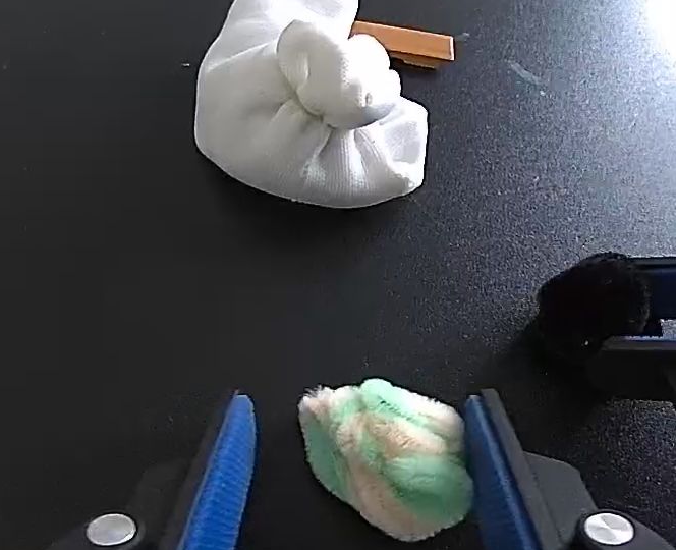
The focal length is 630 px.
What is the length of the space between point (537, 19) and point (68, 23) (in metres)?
0.163

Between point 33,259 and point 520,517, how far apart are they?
123 mm

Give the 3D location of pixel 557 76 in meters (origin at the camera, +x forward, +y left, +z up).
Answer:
(0.192, -0.072, 0.065)

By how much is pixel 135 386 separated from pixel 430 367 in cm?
6.5

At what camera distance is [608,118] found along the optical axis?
0.609 feet

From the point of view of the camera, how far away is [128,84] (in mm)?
171

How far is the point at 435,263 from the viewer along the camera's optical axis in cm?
15.3

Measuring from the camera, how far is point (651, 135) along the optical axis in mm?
185

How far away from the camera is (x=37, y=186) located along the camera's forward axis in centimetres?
15.1

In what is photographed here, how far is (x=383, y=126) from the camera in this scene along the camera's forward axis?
0.144m

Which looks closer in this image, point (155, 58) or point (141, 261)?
point (141, 261)

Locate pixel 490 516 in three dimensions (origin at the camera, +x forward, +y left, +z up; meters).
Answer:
(0.096, -0.025, -0.040)

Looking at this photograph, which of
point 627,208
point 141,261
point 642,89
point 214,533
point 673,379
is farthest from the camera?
point 642,89

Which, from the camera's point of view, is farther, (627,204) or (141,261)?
(627,204)

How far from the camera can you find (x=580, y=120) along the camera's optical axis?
0.600 feet

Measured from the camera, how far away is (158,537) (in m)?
0.080

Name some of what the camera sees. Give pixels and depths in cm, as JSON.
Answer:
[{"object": "green-and-cream fluffy wad", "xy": [387, 456], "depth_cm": 11.4}, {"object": "thin wooden strip", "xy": [414, 41], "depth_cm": 18.4}, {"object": "black fuzzy ball", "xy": [593, 295], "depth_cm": 13.0}, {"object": "balled white sock", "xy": [307, 93], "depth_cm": 12.8}]

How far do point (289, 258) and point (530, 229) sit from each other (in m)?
0.064
